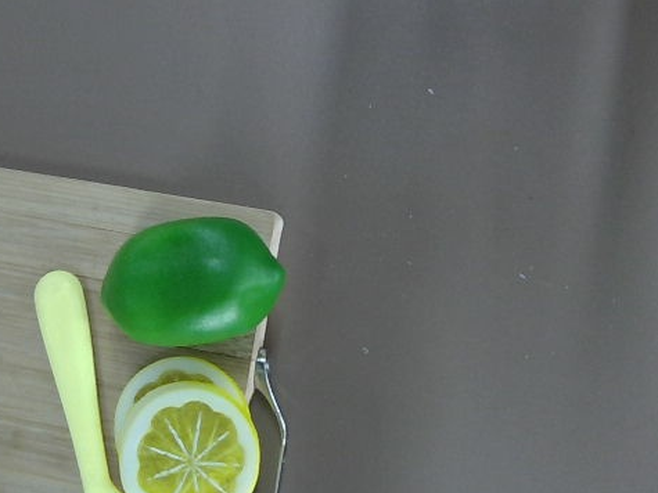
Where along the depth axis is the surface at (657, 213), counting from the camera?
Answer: Roughly 11.0 inches
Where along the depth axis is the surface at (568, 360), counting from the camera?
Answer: Roughly 10.9 inches
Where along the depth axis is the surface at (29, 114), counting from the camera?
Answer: Roughly 12.0 inches
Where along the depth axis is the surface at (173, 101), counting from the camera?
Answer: Roughly 11.8 inches
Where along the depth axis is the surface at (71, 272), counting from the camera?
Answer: Roughly 11.1 inches
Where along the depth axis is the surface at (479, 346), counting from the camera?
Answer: Roughly 11.1 inches
